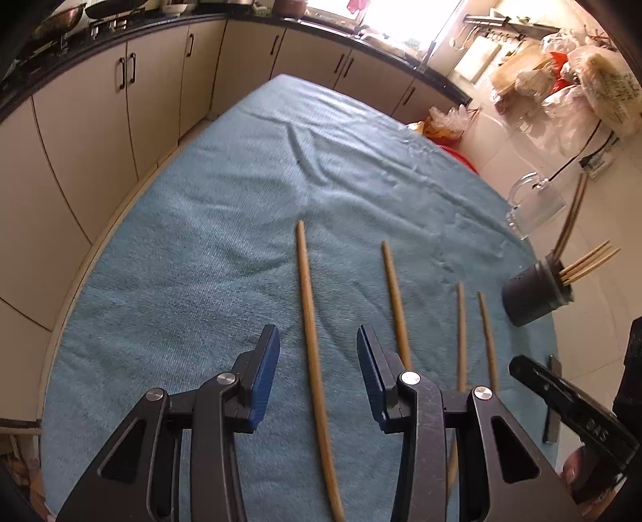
| distance camera to the surface at x=311, y=300 | 18 centimetres |
| depth at the surface at x=311, y=175 | 25 centimetres |
| front-most of the surface at x=246, y=361, the surface at x=401, y=294 | the surface at x=246, y=361 |
| more distant: the surface at x=147, y=353 or the surface at x=295, y=156 | the surface at x=295, y=156 |
| the surface at x=147, y=353 distance from the surface at x=246, y=361 | 8 centimetres |
